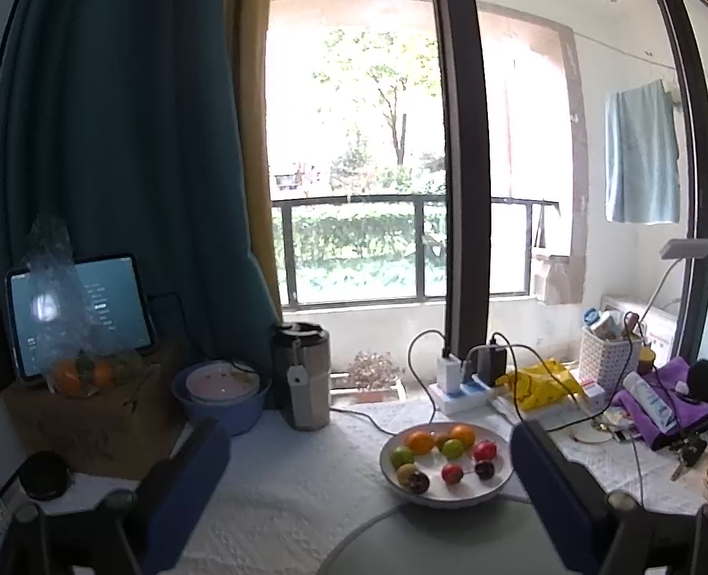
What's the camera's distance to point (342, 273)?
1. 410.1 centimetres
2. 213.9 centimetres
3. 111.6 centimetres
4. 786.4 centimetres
2.

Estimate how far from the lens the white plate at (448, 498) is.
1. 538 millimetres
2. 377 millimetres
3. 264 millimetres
2.

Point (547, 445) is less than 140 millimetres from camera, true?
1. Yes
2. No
1.

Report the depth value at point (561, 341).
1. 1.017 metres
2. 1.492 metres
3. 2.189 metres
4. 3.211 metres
3.

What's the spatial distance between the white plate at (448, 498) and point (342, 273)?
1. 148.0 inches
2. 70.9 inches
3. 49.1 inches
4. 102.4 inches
2.

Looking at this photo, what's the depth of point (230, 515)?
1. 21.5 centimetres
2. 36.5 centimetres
2.

